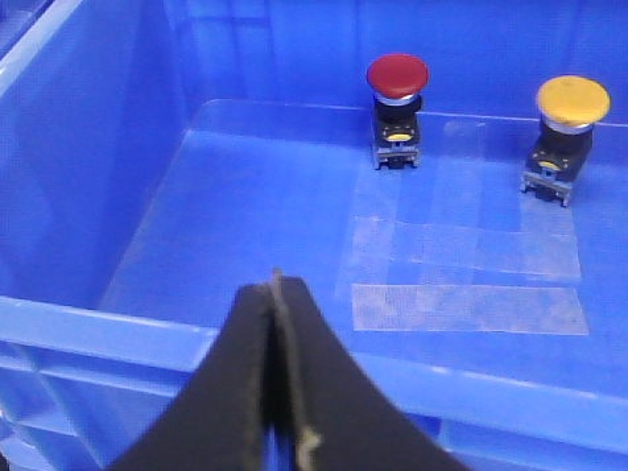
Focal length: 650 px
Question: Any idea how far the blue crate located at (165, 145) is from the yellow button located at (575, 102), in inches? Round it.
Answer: 11 in

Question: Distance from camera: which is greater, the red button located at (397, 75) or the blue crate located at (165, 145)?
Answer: the blue crate

